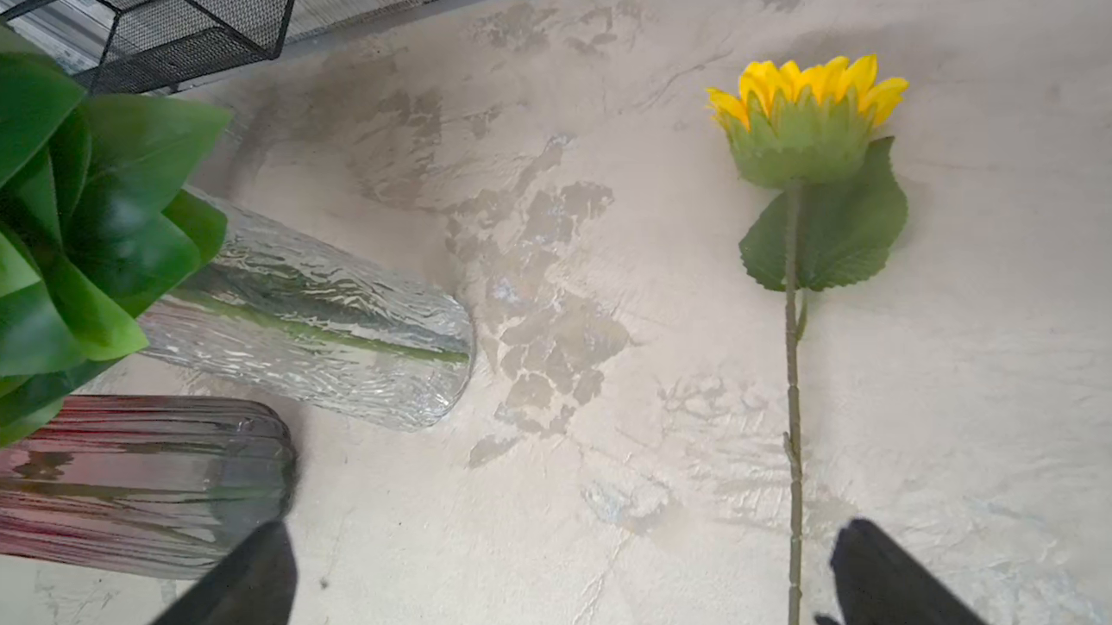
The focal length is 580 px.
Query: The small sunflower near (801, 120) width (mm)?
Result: 51 mm
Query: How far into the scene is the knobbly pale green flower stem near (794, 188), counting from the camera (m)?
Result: 0.29 m
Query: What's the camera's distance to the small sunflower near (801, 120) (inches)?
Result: 10 in
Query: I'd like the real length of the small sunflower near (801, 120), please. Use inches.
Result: 3 in
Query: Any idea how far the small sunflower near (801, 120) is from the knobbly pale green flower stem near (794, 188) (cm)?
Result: 4 cm
